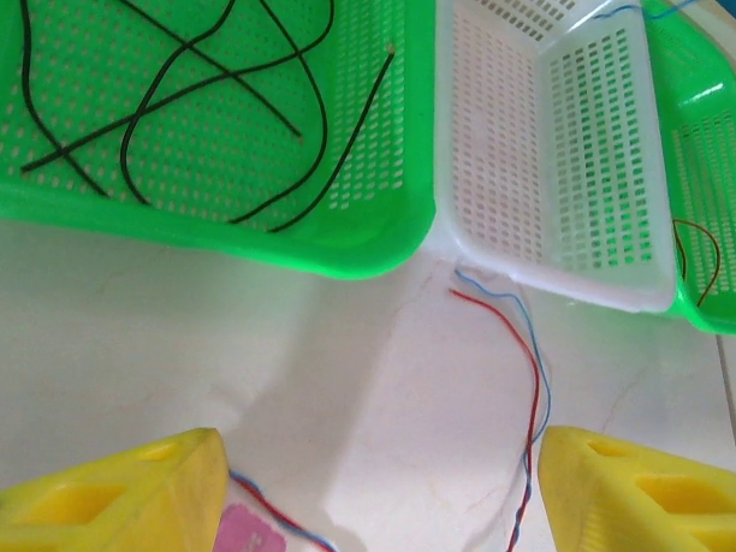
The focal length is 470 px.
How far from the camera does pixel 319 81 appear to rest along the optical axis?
1.182 feet

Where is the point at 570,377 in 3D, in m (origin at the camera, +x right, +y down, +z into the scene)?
(0.198, 0.099, 0.458)

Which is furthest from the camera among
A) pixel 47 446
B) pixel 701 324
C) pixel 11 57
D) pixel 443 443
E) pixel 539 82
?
pixel 539 82

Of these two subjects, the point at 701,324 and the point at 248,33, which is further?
the point at 701,324

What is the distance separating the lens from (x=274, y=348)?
1.007 ft

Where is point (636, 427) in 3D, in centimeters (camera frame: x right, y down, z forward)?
(28.9, 16.3, 50.0)

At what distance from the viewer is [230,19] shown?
1.090 feet

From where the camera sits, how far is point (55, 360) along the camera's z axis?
24.4 cm

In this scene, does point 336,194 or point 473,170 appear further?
point 473,170

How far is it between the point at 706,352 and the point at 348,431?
0.553 m

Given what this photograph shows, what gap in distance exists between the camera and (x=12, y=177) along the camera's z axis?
0.247 m

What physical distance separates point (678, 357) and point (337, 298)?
1.575 ft

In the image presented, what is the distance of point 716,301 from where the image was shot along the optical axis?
1.922 feet

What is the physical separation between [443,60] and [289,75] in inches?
4.70

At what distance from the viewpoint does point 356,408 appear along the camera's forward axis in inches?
12.93

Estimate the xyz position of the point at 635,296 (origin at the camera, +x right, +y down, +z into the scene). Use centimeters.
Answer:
(20.4, 1.6, 35.6)

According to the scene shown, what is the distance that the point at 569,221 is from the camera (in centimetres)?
46.4

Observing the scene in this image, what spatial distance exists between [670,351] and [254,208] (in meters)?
0.531

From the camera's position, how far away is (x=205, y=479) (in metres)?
0.085

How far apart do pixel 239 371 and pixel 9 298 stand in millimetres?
125

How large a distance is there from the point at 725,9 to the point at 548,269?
1.660ft

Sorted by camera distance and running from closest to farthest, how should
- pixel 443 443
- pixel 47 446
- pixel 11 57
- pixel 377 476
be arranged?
pixel 47 446, pixel 11 57, pixel 377 476, pixel 443 443

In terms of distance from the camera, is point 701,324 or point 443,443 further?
point 701,324
